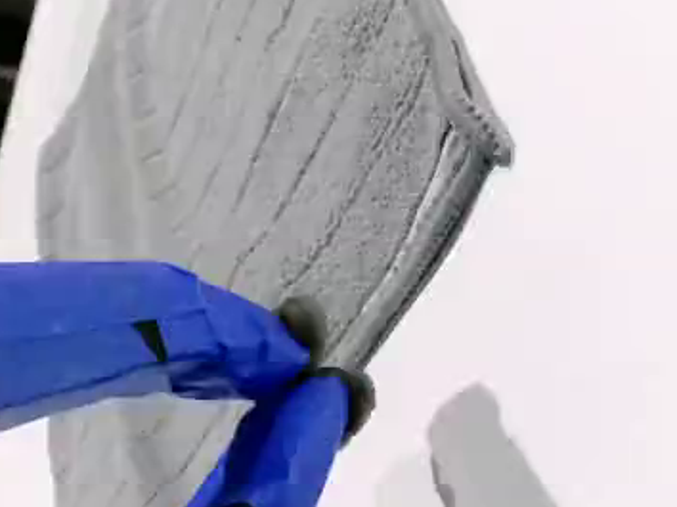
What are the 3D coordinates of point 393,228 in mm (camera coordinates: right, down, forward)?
(11, -5, 171)

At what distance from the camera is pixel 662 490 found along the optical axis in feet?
0.360

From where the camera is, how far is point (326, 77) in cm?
20.9

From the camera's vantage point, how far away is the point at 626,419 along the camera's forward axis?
117 mm

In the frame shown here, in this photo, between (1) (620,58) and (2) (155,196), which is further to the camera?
(2) (155,196)

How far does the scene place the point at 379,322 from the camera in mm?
169

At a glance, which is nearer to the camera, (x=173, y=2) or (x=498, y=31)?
(x=498, y=31)

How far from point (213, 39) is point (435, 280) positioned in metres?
0.161

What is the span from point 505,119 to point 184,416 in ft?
0.473

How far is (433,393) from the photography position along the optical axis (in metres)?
0.153

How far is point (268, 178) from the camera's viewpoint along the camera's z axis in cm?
22.9

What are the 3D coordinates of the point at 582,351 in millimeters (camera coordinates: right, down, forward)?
(36, 14, 126)

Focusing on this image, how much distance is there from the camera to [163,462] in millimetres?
258

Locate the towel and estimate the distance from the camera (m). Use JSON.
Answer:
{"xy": [270, 92], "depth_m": 0.238}

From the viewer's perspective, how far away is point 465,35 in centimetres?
16.4

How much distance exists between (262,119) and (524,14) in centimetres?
10.3

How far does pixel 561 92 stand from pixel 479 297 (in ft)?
0.120

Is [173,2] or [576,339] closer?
[576,339]
